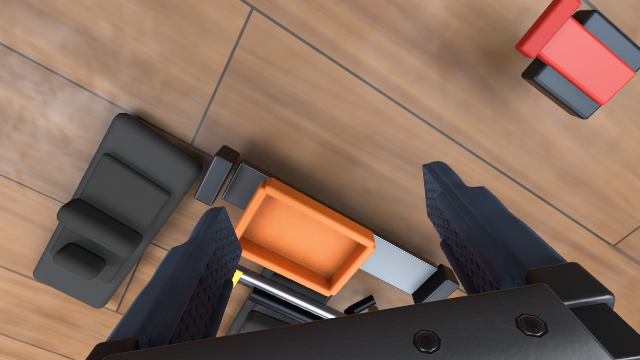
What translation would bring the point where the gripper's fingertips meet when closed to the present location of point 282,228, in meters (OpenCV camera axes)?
(-0.037, 0.029, 0.127)

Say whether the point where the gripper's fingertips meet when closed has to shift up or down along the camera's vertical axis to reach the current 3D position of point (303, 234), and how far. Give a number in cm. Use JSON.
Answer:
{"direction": "down", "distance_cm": 3.4}

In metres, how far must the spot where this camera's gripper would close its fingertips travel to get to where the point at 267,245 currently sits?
0.15

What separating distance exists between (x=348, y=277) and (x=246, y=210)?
10.9 cm

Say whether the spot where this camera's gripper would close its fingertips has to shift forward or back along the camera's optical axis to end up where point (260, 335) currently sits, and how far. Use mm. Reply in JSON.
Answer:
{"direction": "back", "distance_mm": 88}

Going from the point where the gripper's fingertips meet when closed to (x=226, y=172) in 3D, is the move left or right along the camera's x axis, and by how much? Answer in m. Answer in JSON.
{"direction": "left", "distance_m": 0.083}

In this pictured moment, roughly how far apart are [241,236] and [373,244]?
118 millimetres

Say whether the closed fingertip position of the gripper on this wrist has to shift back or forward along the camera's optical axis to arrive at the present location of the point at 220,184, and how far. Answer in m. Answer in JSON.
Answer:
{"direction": "forward", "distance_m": 0.120}

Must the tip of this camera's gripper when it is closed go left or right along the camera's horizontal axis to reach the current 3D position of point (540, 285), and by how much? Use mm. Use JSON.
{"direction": "right", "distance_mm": 39}

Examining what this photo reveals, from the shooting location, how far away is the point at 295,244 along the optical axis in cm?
28.7

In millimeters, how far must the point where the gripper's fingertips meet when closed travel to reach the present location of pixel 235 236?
48

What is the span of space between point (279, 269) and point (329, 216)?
0.07 m

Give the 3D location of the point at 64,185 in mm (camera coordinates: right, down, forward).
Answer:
(-273, 6, 333)

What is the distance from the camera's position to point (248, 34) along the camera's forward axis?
0.26 meters

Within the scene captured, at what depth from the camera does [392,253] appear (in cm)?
32.0

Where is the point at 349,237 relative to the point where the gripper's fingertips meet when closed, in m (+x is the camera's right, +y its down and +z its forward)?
(0.022, 0.034, 0.110)

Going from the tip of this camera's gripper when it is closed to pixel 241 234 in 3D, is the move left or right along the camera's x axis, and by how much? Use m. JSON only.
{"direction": "left", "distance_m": 0.070}

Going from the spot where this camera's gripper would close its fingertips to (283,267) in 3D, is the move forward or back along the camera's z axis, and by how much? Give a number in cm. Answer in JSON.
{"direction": "forward", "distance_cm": 12.8}

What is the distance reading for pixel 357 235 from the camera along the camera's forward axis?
260 millimetres

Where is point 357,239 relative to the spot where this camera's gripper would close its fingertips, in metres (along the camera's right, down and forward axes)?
(0.028, 0.035, 0.109)
